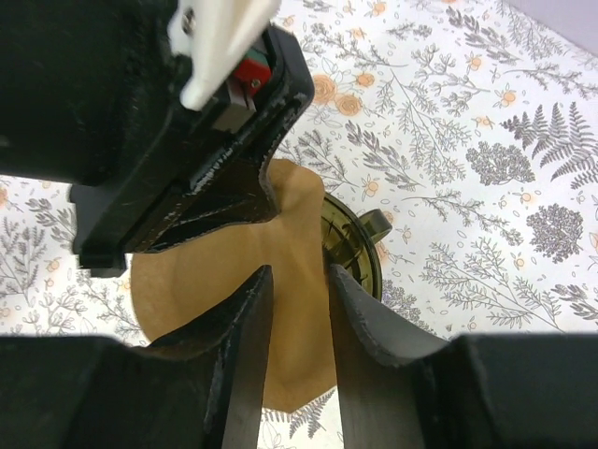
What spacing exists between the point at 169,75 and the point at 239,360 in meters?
0.062

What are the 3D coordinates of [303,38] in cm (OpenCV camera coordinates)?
(0.1, -23.7, 45.5)

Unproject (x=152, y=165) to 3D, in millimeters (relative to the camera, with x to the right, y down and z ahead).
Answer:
(-37, -16, 90)

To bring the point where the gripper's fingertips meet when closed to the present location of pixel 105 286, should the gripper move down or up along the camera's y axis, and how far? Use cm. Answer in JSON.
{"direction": "down", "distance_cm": 4.4}

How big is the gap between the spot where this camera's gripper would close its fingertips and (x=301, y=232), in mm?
40

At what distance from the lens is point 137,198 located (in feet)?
0.333

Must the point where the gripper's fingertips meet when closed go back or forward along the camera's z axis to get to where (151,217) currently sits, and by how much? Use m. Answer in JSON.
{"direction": "back", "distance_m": 0.033}

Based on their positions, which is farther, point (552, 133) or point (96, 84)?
point (552, 133)

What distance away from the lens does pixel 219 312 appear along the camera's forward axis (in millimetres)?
95

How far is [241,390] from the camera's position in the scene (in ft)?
0.246

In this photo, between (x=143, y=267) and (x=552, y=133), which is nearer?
(x=143, y=267)

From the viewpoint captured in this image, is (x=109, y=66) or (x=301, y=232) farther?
(x=301, y=232)

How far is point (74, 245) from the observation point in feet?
0.392

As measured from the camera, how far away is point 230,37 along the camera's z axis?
0.243 ft

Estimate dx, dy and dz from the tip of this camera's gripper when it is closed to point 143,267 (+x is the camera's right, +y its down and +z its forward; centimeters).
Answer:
(-7.0, -0.2, 1.4)

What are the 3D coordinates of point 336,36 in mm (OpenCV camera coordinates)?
(43, -240, 453)

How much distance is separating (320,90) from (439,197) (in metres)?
0.187

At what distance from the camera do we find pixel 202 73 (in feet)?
0.243

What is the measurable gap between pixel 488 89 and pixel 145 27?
439 mm

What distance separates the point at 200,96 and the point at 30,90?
0.118 ft

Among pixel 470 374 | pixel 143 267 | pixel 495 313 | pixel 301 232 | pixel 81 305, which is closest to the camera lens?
pixel 470 374

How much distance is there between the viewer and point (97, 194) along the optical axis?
0.350ft

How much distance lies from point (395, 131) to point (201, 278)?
318mm

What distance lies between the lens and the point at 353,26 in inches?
17.91

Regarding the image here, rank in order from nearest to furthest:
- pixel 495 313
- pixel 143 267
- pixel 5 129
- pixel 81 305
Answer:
pixel 5 129, pixel 143 267, pixel 495 313, pixel 81 305

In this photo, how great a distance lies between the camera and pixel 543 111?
413mm

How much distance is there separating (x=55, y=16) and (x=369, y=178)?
353 mm
